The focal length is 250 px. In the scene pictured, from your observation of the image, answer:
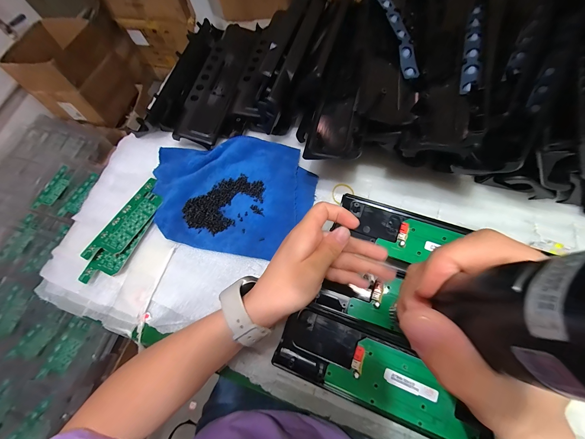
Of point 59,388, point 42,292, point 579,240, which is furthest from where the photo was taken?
point 59,388

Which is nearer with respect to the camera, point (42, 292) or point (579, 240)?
point (579, 240)

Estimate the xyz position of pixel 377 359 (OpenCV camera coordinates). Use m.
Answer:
(0.085, 0.140, 0.253)

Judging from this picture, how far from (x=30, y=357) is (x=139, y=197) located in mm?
469

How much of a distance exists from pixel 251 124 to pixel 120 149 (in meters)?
0.22

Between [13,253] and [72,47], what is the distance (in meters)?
0.92

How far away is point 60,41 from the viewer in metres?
1.06

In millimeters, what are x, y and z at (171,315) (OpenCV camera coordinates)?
(-146, 116, 306)

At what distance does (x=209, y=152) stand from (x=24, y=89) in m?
1.42

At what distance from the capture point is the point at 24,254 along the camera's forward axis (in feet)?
2.03

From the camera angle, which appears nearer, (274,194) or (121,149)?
(274,194)

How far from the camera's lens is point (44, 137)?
115.6 centimetres

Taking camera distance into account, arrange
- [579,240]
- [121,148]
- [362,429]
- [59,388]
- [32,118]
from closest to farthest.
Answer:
[362,429]
[579,240]
[121,148]
[59,388]
[32,118]

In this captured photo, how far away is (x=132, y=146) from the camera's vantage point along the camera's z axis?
0.40 metres

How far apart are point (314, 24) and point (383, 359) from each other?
0.42 metres

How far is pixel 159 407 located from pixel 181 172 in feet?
0.92

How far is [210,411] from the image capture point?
43.1cm

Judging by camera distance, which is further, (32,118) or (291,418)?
(32,118)

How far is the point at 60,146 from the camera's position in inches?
43.72

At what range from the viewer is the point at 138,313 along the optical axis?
31.3 cm

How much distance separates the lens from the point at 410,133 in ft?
0.84

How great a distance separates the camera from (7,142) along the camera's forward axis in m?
1.15

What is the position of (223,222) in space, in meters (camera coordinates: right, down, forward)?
(-0.092, 0.004, 0.339)
